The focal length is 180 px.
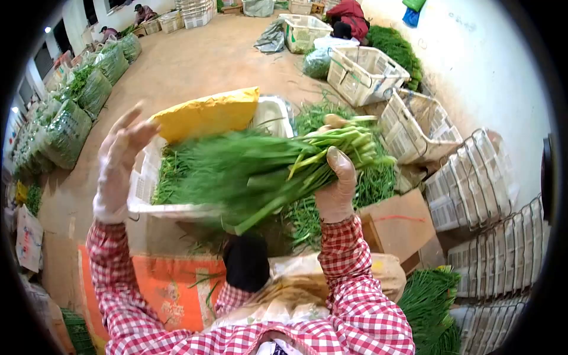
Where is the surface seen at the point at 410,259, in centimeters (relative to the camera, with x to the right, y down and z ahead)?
(62.6, 38.2, 63.3)

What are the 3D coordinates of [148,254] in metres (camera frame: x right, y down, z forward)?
(-0.686, 0.396, 0.714)

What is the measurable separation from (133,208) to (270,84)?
50.12 inches

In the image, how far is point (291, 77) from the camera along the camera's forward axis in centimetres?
140.8

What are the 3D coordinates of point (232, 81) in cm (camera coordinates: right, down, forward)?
(-38.2, -79.3, 128.9)

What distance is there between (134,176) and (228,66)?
1.338 meters

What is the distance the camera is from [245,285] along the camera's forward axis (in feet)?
1.308

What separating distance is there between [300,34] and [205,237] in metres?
2.011

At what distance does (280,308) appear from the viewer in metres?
0.259

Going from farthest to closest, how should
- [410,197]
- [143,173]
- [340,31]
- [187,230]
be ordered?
[340,31], [187,230], [410,197], [143,173]

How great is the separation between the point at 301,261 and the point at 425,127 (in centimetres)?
157.8

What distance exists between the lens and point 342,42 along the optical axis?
1.207 metres

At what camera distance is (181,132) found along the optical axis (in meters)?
0.801

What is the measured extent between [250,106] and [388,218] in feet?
2.517

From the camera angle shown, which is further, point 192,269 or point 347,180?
point 192,269

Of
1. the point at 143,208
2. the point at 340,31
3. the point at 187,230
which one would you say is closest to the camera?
the point at 143,208

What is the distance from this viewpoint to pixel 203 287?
0.697m

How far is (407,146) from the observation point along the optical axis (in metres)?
0.932

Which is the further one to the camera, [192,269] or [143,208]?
[192,269]

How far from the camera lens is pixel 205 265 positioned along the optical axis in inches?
29.76

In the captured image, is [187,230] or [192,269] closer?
[192,269]

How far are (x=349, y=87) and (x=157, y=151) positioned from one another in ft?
4.616

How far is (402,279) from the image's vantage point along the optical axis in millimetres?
373
